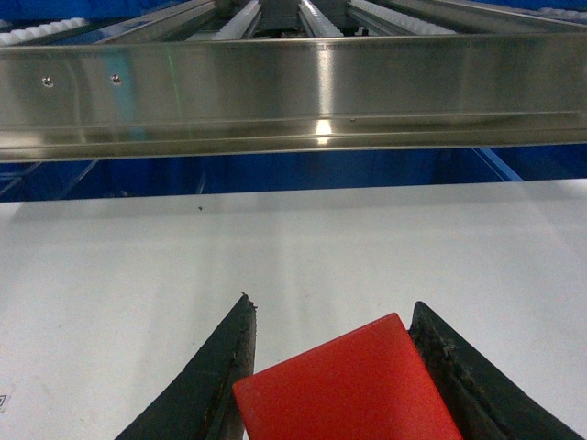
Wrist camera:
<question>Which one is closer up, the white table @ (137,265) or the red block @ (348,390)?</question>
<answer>the red block</answer>
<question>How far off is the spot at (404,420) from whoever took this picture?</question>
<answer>approx. 0.062 meters</answer>
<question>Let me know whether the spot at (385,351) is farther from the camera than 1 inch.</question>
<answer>yep</answer>
